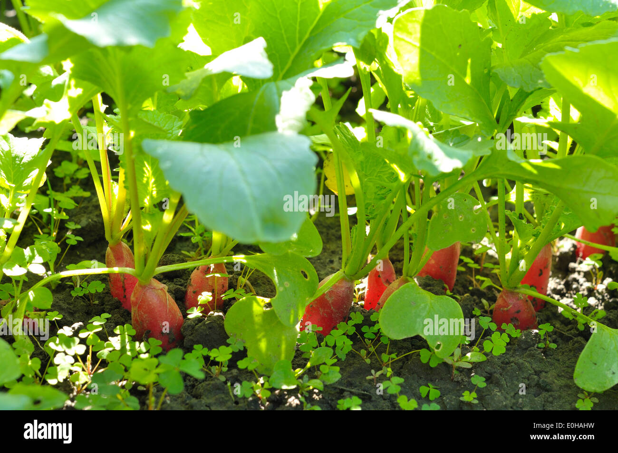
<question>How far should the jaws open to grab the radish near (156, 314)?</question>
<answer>About 1.0 inches</answer>
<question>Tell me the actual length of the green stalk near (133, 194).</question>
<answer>About 3.5 inches</answer>
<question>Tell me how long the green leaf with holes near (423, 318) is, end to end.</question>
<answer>About 1.7 inches</answer>
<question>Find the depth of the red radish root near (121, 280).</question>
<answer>About 17.4 inches</answer>
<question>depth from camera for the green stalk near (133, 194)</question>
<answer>About 14.4 inches</answer>
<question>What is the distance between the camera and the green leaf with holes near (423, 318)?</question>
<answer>About 15.2 inches</answer>
